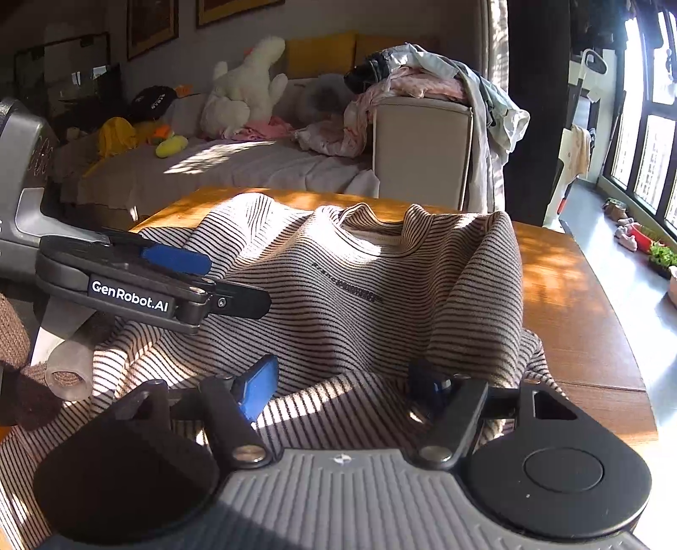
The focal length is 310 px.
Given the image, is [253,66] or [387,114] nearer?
[387,114]

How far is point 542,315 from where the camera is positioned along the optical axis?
0.742ft

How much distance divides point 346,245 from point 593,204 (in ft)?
10.142

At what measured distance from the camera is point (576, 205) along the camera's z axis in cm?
207.5

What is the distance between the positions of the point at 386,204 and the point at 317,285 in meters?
0.240

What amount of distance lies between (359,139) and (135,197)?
3.392 ft

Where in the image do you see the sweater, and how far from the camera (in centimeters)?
(347, 292), 20.7 centimeters

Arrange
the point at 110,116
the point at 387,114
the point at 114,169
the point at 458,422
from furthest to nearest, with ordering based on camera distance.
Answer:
the point at 110,116 → the point at 114,169 → the point at 387,114 → the point at 458,422

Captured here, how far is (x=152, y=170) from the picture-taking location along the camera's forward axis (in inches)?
42.75

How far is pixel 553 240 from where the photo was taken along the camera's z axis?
13.19 inches

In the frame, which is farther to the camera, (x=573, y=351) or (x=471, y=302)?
(x=573, y=351)

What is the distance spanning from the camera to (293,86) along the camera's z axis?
1208 mm

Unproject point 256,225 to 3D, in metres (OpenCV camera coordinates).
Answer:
(-0.082, -0.059, 0.292)

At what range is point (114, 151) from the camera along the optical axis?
1.406 m

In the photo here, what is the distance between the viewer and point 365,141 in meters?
0.814

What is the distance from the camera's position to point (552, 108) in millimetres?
857

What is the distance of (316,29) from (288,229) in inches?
63.23

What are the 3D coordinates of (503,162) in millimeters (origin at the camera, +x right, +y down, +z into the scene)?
(548, -424, 910)
